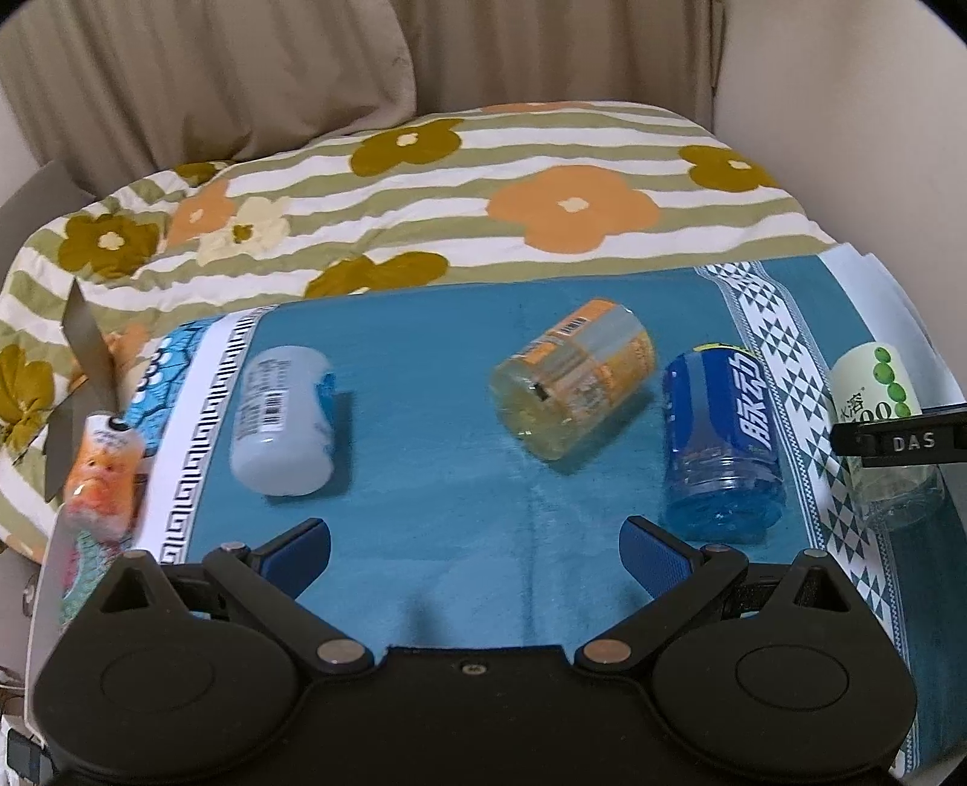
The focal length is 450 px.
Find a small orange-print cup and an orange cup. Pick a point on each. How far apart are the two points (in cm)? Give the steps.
Small orange-print cup: at (100, 472), depth ≈ 23.4 cm
Orange cup: at (575, 381), depth ≈ 21.3 cm
Gap in the image plane ≈ 31.5 cm
Depth gap = 23.4 − 21.3 = 2.1 cm
Straight-line distance = √(gap in the image plane² + depth gap²) = √(31.5² + 2.1²) = 31.6 cm
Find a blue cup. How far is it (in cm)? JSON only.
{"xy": [720, 442], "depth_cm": 18.1}
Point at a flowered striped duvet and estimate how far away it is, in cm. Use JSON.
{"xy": [484, 182], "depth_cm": 76.0}
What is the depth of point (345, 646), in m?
0.062
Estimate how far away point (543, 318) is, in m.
0.314
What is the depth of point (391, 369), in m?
0.306
